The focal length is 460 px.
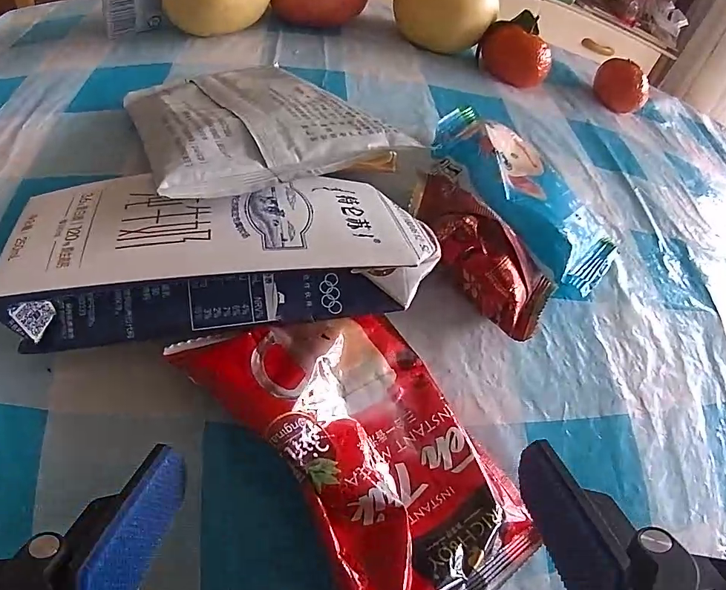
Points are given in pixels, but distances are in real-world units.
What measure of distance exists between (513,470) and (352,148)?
124mm

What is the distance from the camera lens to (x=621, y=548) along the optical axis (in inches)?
2.52

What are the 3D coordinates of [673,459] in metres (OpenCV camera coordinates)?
(0.138, 0.070, 0.157)

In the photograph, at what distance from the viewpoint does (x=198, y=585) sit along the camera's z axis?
10.3 centimetres

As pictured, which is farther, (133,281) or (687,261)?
(687,261)

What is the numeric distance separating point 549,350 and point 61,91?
0.30 metres

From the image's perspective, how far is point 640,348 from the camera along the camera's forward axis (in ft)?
0.62

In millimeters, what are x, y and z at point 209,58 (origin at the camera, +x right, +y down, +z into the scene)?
(-98, -155, 256)

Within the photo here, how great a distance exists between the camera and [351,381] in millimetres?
130

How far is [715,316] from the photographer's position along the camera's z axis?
0.715ft

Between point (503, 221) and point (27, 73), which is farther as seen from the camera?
point (27, 73)

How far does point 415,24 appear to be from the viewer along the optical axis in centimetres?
29.6

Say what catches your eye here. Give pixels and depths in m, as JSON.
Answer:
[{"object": "grey-white printed pouch", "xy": [249, 131], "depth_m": 0.147}, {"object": "small dark red wrapper", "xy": [482, 261], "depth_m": 0.165}, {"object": "blue snack packet", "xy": [531, 191], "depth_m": 0.188}, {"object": "big red instant-drink packet", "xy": [390, 486], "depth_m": 0.117}]

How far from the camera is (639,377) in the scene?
0.18m

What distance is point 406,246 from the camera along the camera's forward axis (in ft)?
0.45

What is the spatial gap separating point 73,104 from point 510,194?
9.52 inches

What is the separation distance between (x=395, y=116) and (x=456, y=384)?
16.3 cm

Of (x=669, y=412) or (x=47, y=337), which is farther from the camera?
(x=669, y=412)
